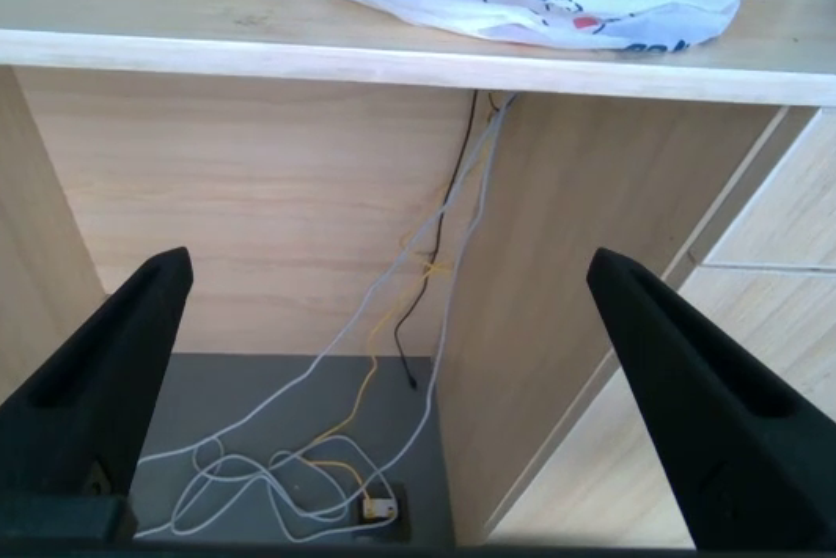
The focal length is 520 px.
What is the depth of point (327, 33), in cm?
25.7
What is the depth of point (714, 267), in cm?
35.5
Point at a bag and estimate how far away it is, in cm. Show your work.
Location: (579, 21)
Edge pixels: (406, 22), (729, 22)
Apparent size = 729 - 406 = 323 px
Actual size ~ 17.2 cm
Distance = focal length * actual size / apparent size = 520 * 17.2 / 323 = 27.7 cm
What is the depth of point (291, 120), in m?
0.73
